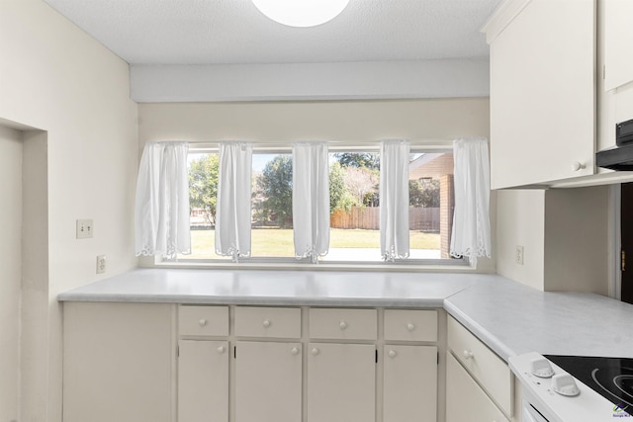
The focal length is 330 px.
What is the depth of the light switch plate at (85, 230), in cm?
196.5
